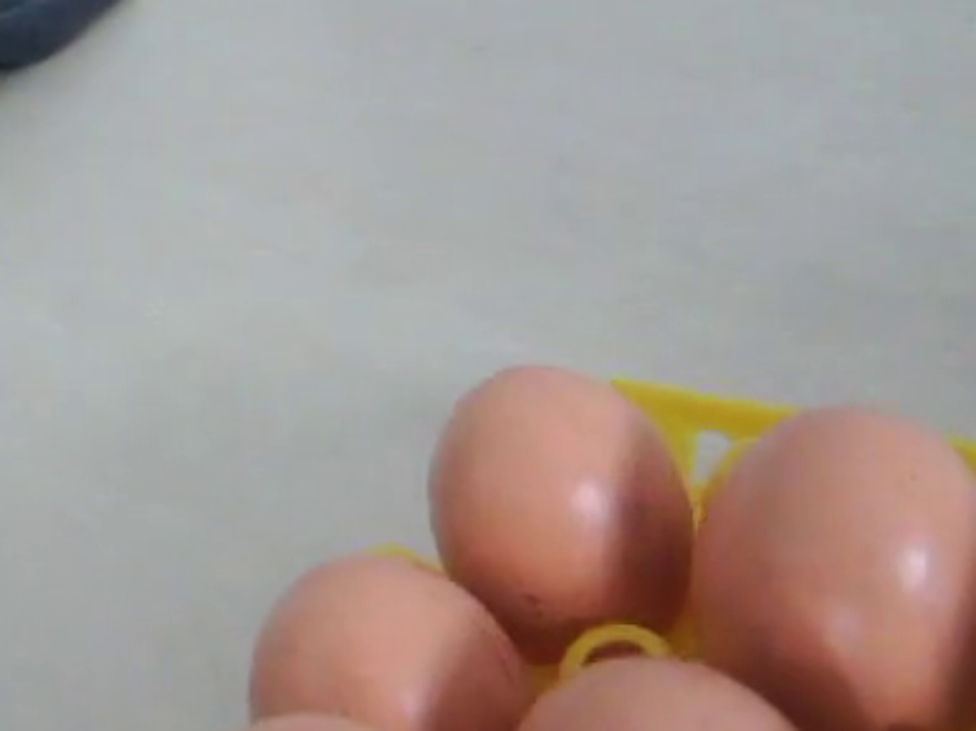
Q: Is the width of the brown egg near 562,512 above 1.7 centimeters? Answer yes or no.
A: Yes.
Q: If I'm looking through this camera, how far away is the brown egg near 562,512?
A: 18.9 centimeters.
